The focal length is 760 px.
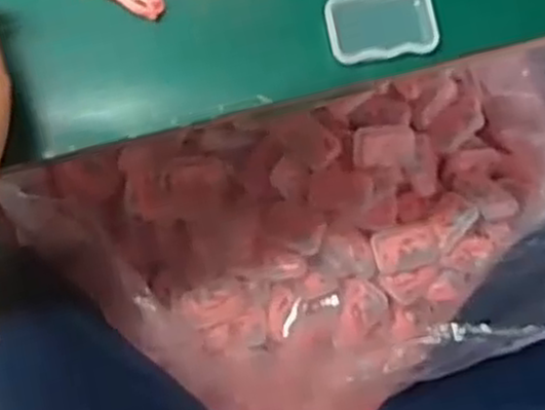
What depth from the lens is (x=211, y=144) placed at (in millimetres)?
740

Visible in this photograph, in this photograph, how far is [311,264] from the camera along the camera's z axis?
27.64 inches

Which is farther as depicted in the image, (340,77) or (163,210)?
(163,210)

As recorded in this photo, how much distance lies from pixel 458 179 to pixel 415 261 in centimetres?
9.6

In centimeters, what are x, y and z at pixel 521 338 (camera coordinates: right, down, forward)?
(17.2, 9.1, 57.5)

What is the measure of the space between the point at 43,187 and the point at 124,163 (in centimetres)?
10.4

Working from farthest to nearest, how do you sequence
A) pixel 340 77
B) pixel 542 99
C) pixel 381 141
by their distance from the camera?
pixel 542 99 → pixel 381 141 → pixel 340 77

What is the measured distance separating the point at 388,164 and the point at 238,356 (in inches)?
8.70

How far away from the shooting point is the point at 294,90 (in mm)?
402

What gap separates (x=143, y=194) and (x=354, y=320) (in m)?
0.23

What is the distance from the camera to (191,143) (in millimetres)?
742

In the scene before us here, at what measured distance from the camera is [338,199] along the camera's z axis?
69.4 cm

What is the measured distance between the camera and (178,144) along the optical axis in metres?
0.74

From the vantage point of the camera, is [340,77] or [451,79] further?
[451,79]

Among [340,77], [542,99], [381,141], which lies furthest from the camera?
[542,99]

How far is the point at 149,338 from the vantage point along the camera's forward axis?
0.70 m

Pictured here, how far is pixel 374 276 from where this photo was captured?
71.5cm

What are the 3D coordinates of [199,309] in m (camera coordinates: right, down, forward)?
(-0.068, 0.095, 0.715)

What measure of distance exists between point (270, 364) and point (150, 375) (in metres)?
0.15

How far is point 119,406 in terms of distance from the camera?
0.59 meters

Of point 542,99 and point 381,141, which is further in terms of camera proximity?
point 542,99

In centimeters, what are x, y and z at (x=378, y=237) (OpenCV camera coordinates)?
(9.3, 2.8, 70.8)

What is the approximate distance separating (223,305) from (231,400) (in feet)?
0.27
